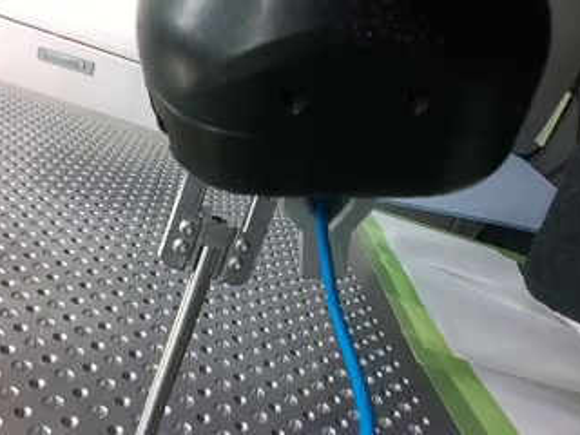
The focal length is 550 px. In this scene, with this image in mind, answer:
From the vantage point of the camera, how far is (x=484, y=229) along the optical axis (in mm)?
949

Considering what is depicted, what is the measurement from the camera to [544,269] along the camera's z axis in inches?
31.50

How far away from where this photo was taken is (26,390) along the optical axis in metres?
0.25

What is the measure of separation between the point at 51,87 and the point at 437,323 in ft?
3.24

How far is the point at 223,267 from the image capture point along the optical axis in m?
0.19

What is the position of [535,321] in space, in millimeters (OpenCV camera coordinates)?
(286, 122, 643)

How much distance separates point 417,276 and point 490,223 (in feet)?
1.30

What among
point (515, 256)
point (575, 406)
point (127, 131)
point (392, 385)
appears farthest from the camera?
point (515, 256)

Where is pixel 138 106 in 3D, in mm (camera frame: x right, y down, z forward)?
(-328, -242, 1201)

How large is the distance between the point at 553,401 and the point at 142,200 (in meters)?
0.39

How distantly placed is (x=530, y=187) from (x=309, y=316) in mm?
850

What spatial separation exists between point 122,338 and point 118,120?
52.7 cm

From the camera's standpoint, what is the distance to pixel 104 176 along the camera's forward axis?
54.5 cm

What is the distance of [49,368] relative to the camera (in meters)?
0.27

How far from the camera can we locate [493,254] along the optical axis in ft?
2.81

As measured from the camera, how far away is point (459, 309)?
0.56 meters

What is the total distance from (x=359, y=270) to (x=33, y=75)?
91.8 centimetres

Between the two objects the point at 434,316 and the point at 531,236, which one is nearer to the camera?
the point at 434,316

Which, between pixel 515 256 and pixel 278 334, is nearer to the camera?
pixel 278 334

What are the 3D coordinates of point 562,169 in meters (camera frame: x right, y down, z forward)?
(0.579, -0.102, 1.185)

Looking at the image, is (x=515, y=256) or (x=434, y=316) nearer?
(x=434, y=316)

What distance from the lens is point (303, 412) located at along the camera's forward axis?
12.00 inches

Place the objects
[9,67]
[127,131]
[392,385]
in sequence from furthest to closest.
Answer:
[9,67] → [127,131] → [392,385]
